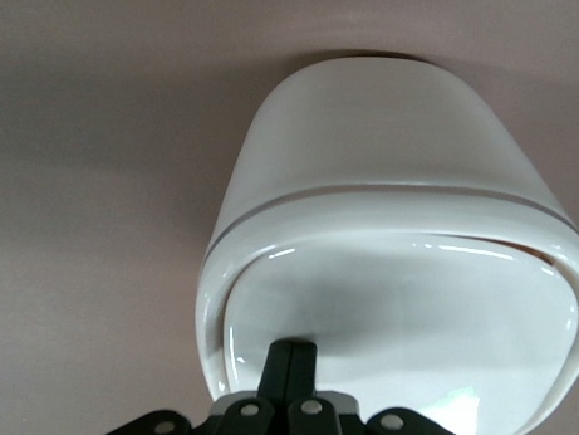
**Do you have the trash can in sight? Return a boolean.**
True

